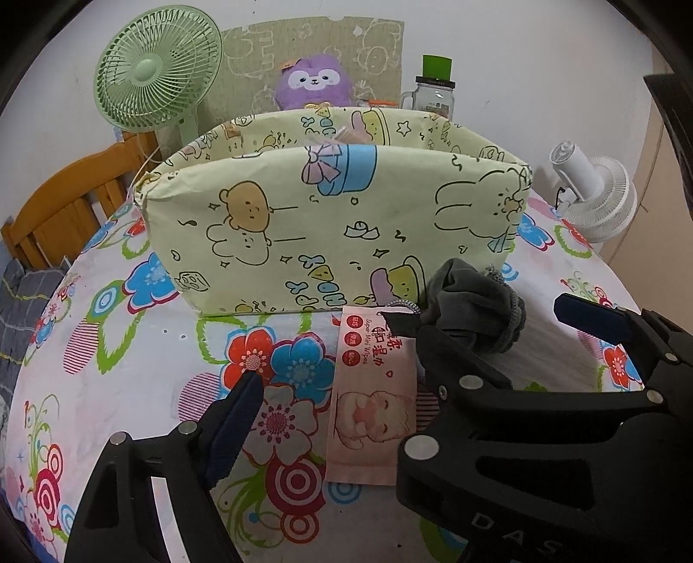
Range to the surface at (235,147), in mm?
189 mm.
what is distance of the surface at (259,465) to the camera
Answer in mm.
102 mm.
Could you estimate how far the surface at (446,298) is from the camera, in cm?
11.5 cm.
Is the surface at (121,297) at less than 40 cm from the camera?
Yes.
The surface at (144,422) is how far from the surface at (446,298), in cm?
17.7 cm.
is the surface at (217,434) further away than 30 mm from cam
Yes.
